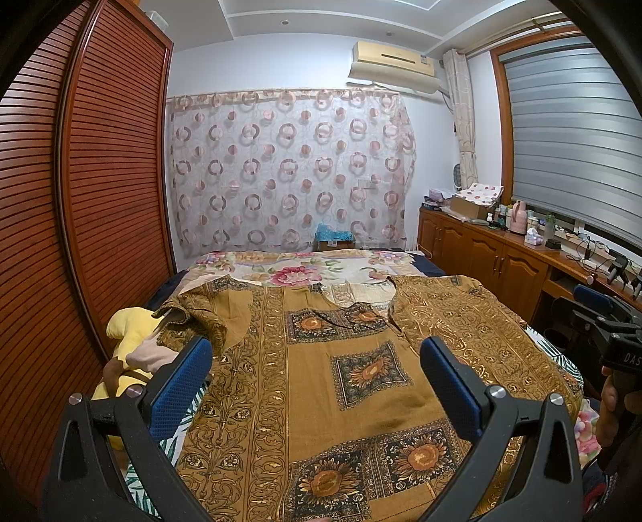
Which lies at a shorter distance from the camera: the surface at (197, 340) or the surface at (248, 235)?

the surface at (197, 340)

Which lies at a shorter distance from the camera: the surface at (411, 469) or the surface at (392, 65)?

the surface at (411, 469)

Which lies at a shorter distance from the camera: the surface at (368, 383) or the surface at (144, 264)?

the surface at (368, 383)

